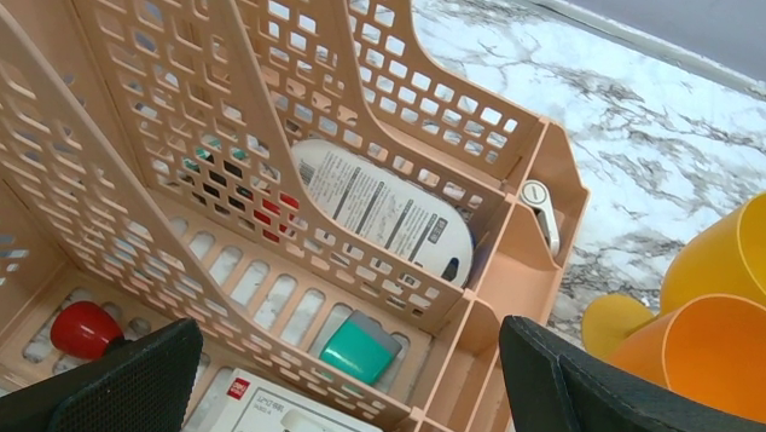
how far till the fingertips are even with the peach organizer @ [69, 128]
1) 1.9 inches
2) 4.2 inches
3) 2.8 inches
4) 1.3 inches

3) 2.8 inches

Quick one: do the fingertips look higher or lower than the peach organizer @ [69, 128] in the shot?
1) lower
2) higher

1) lower

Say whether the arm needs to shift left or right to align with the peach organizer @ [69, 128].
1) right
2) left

2) left

